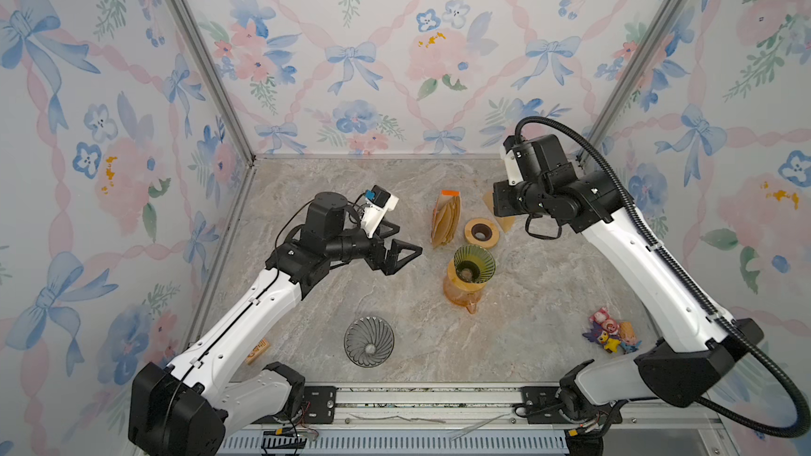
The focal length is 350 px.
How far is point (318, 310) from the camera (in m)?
0.89
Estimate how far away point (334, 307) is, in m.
0.90
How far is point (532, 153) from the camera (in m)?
0.54
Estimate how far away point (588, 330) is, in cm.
86.6
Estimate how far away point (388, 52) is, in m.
0.99
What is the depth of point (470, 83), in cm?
107.5
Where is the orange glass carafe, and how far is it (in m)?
(470, 298), 0.919 m
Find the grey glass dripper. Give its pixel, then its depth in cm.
(367, 337), 81.8 cm
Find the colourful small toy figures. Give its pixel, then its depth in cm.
(605, 330), 83.8 cm
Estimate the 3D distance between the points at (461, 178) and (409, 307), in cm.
48.9
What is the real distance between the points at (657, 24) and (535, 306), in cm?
79.2
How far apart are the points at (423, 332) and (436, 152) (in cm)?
65.7
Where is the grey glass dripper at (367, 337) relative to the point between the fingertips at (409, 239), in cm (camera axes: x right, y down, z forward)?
-9.3, 24.3, 9.3
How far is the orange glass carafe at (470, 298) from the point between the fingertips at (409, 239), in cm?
31.5
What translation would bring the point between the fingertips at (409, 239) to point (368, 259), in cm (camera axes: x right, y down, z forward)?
-8.0, 3.2, -5.8
